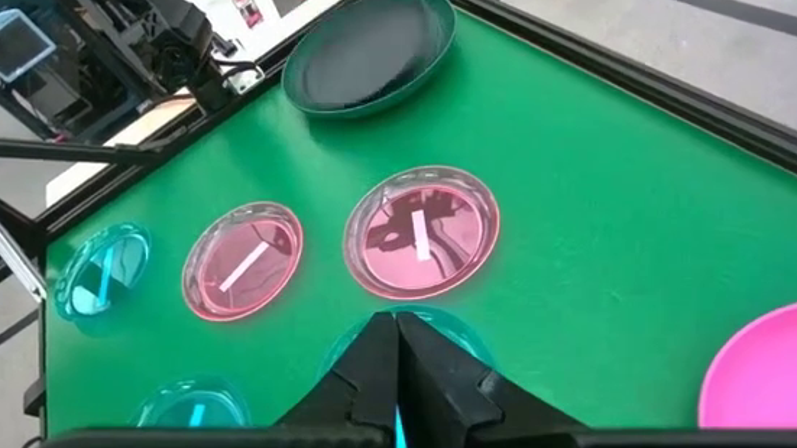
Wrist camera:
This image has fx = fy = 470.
Measure how far the pink plate near [754, 390] is from the gripper's fingertips. Measure in mm. Leave out the unit. -> 315
